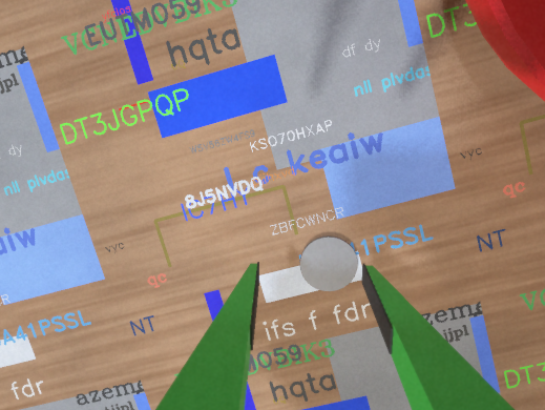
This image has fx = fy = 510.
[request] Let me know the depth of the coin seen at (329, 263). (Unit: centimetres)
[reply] 22.2 cm or so.
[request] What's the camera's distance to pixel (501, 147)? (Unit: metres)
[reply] Looks like 0.211 m.
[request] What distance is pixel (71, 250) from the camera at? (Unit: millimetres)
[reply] I'd say 225 mm.
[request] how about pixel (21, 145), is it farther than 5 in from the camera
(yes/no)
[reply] Yes
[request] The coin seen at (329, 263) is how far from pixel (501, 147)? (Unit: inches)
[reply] Somewhere around 3.3 in.
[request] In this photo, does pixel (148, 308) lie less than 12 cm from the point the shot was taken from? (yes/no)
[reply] No
